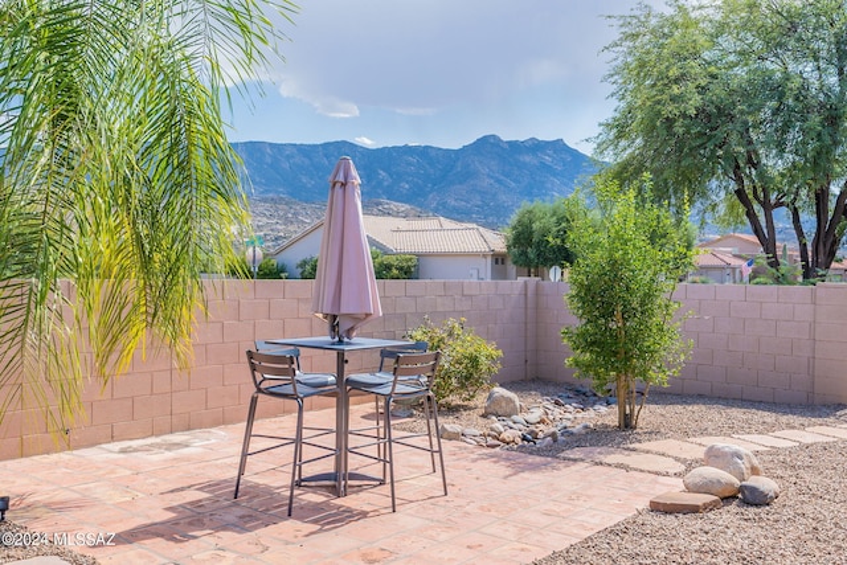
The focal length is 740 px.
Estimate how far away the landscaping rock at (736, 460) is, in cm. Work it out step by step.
Edge pixels: (706, 448), (761, 474)
True size ≈ 40.7 cm
Apparent size = sqrt((761 - 706)^2 + (474 - 448)^2) = 61 px
Depth = focal length * true size / apparent size = 740 * 40.7 / 61 = 493.7 cm
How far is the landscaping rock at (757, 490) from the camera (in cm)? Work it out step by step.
Edge pixels: (739, 490), (779, 490)
True size ≈ 24.3 cm
Apparent size = 779 - 739 = 40 px
Depth = focal length * true size / apparent size = 740 * 24.3 / 40 = 449.6 cm
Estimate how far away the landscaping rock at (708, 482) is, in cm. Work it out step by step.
Edge pixels: (683, 477), (739, 487)
True size ≈ 34.8 cm
Apparent size = sqrt((739 - 683)^2 + (487 - 477)^2) = 57 px
Depth = focal length * true size / apparent size = 740 * 34.8 / 57 = 451.8 cm
